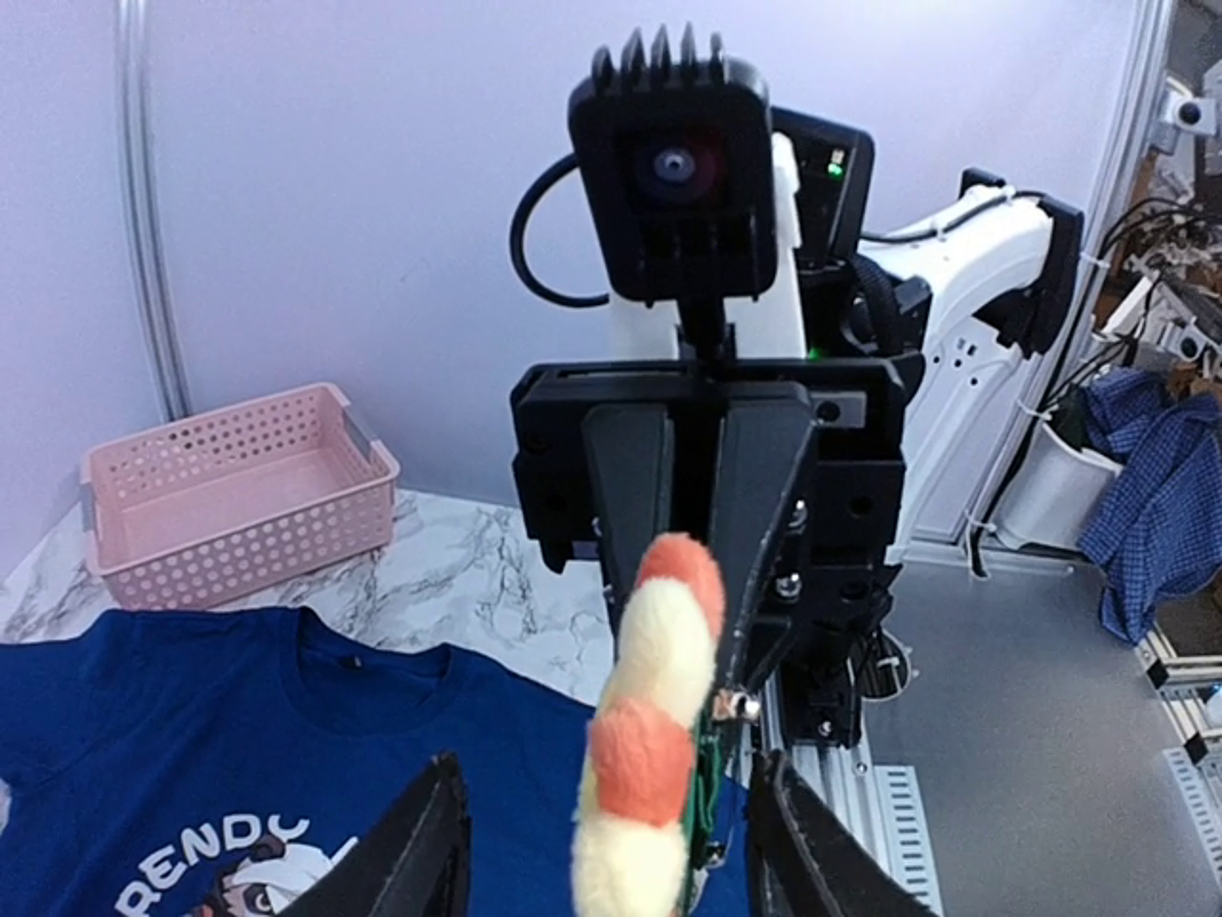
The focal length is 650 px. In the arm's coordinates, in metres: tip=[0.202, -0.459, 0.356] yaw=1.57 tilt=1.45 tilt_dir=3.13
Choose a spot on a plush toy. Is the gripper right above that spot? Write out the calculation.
Plush toy: pixel (631, 845)
Going straight down, the gripper lands at: (606, 785)
Offset right in the image ≈ -0.001 m
Offset up in the image ≈ -0.024 m
Image right, in the arm's axes = (cos(yaw), sin(yaw)) = (cos(1.57), sin(1.57)) = (0.001, 1.000)
Image up, in the arm's axes = (-sin(yaw), cos(yaw)) = (-1.000, 0.001)
Move = offset right · image right + offset up · image up = -0.001 · (0.001, 1.000) + (-0.024) · (-1.000, 0.001) = (0.024, -0.001) m
Target = tip + move = (0.202, -0.459) + (0.024, -0.001) = (0.226, -0.460) m
Length of the move = √(0.024² + (-0.001)²) = 0.024 m
Lined up (within 0.02 m)? 0.024 ≥ 0.02, so no
